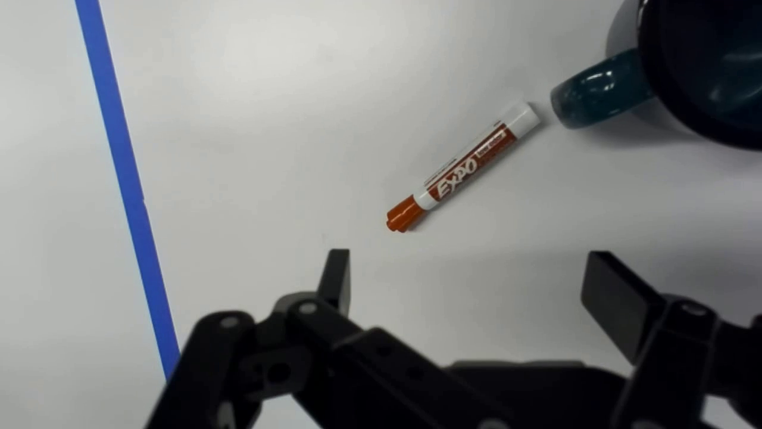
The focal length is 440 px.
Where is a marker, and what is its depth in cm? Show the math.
Position in the image: (467, 170)
Opposite edges: (387, 226), (533, 109)
Apparent size = √((533 − 387)² + (226 − 109)²) = 187 px
Physical size ≈ 12.1 cm
Depth = focal length × physical size / apparent size = 440 × 12.1 / 187 = 28.5 cm
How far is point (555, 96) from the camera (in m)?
0.222
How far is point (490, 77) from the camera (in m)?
0.278
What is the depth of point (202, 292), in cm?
38.2
